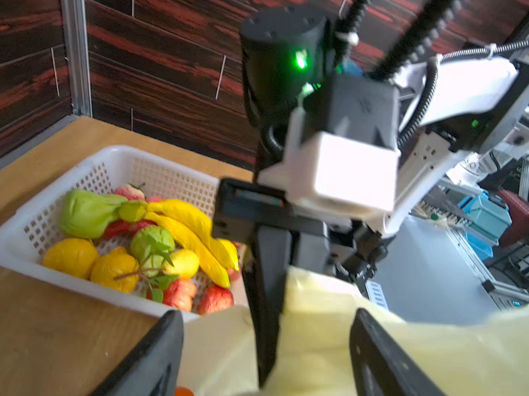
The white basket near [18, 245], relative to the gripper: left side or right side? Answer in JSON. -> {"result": "left"}
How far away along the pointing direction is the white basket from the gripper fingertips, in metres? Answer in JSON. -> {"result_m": 0.187}
